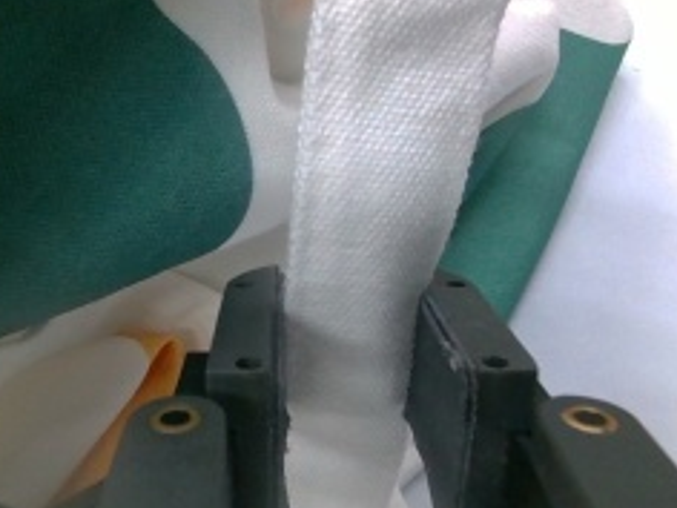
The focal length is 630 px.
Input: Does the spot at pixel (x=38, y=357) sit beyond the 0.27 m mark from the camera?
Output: no
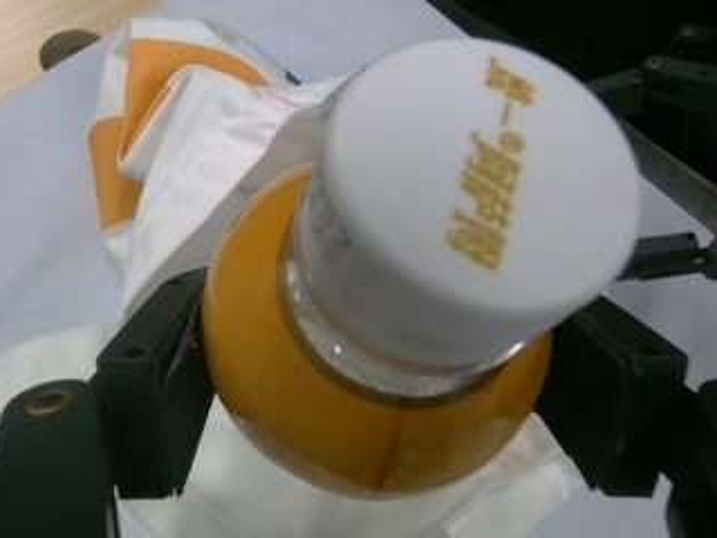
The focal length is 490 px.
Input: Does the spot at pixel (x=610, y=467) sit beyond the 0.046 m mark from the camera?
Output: yes
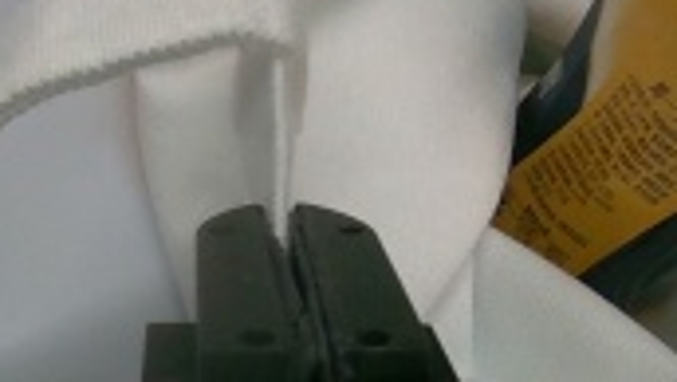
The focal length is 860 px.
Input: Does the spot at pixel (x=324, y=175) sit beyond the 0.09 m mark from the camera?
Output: yes
